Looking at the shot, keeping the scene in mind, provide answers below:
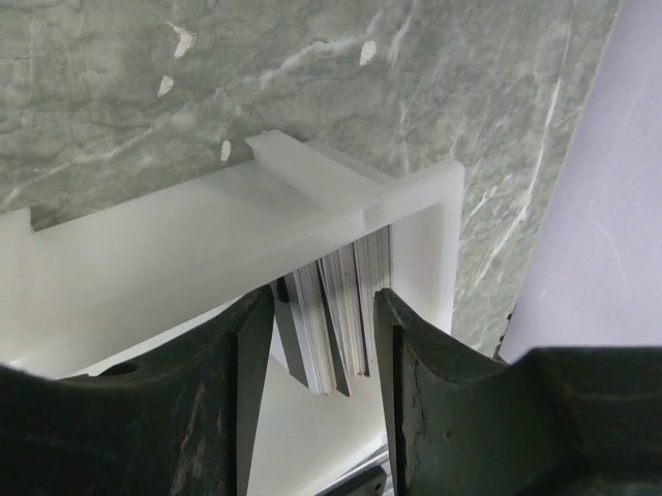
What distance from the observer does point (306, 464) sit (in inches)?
6.43

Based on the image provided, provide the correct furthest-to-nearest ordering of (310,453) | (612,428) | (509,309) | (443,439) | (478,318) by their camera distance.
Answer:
(509,309)
(478,318)
(310,453)
(443,439)
(612,428)

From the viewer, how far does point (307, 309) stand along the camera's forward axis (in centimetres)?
15.4

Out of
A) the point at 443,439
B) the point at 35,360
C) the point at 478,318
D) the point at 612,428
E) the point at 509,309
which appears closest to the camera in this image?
the point at 612,428

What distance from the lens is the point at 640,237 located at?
0.324 meters

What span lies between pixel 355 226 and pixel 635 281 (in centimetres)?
33.1

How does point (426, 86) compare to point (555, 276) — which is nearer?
point (426, 86)

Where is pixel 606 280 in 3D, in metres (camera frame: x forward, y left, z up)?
(0.353, -0.235, -0.031)

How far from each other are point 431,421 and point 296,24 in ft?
0.481

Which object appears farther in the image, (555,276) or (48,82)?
(555,276)

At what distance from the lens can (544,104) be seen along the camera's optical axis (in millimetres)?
263

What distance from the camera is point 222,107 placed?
15.3cm

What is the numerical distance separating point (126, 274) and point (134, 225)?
27 millimetres

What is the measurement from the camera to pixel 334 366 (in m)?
0.176

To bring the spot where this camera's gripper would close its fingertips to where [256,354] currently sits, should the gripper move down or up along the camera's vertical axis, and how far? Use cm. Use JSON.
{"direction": "down", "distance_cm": 1.8}

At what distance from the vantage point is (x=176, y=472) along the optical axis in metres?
0.070

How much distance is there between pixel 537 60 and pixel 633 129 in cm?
13.6

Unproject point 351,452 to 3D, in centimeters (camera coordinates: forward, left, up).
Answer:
(16.7, -0.5, -8.5)

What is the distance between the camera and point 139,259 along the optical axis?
0.119m

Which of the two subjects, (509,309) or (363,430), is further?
(509,309)

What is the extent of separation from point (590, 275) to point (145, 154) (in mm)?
373

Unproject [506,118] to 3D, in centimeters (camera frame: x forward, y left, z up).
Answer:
(24.7, -10.2, 7.8)

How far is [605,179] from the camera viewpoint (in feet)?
1.105

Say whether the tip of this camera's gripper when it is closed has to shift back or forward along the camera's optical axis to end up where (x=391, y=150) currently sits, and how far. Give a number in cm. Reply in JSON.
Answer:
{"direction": "forward", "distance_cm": 5.9}

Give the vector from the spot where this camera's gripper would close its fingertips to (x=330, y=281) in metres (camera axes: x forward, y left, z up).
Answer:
(0.002, 0.000, 0.003)

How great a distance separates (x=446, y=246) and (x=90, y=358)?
0.109 meters

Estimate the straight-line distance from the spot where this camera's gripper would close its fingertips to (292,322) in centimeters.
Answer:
2.5
